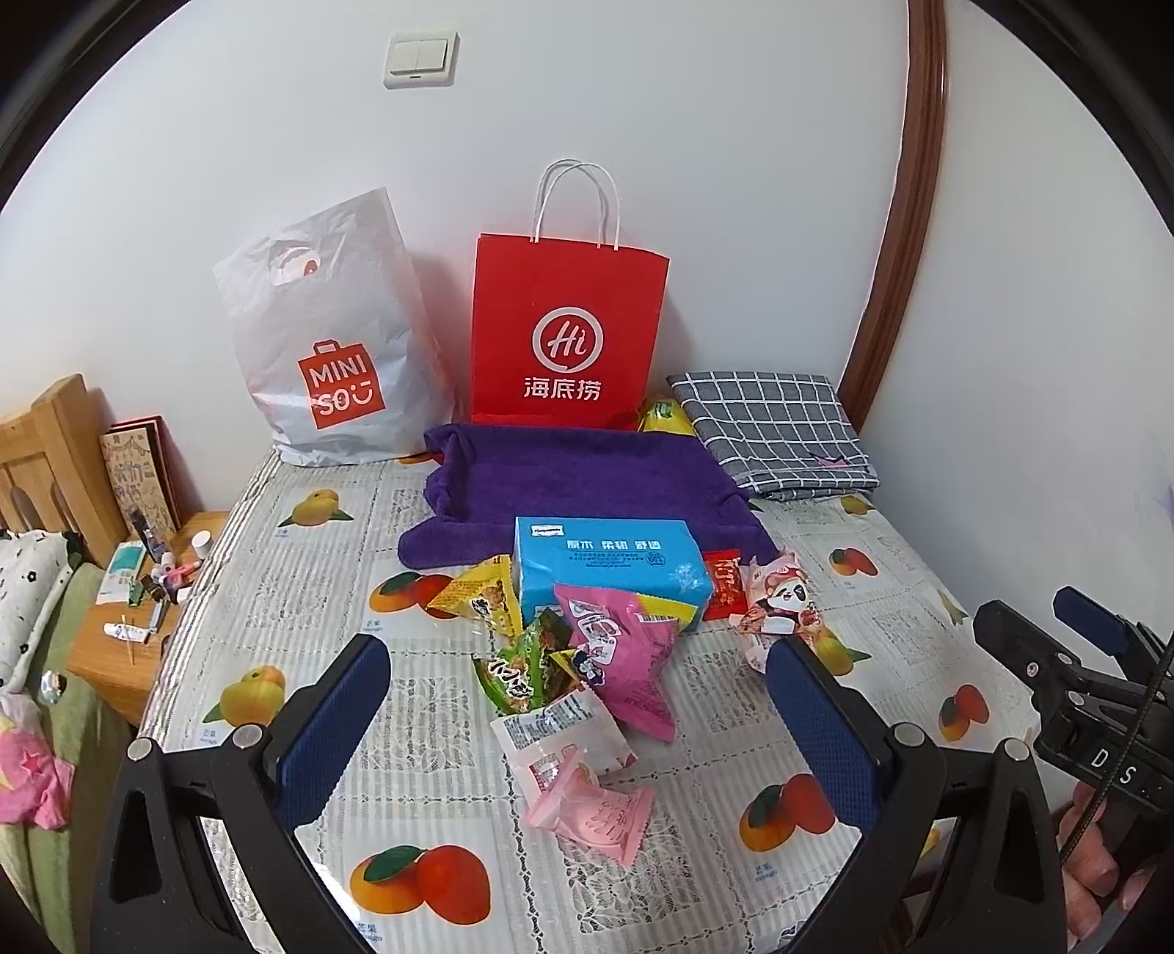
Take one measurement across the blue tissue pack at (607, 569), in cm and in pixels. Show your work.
True size ≈ 15.5 cm
Endpoints: (513, 569), (706, 569)
Size in the image = 706 − 513 = 193 px
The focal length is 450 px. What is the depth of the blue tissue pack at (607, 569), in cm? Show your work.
Depth = focal length × true size / size in the image = 450 × 15.5 / 193 = 36.1 cm
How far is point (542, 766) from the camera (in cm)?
24.4
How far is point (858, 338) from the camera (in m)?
0.69
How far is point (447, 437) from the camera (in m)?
0.53
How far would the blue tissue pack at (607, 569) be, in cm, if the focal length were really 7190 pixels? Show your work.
Depth = focal length × true size / size in the image = 7190 × 15.5 / 193 = 577.4 cm
